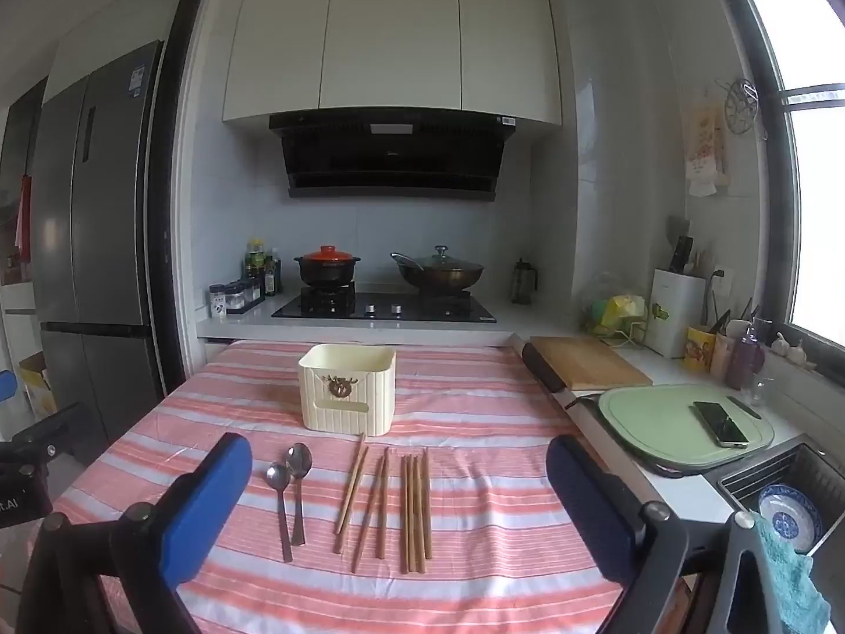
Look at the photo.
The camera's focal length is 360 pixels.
Input: Looking at the cream ribbed utensil box, how wide is it?
Output: About 161 mm.
Input: Could you check which is nearer to the camera, the wooden cutting board or the tall grey steel refrigerator?
Output: The wooden cutting board.
Input: Where along the depth axis is the cream ribbed utensil box, counting from the camera?
Output: About 580 mm.
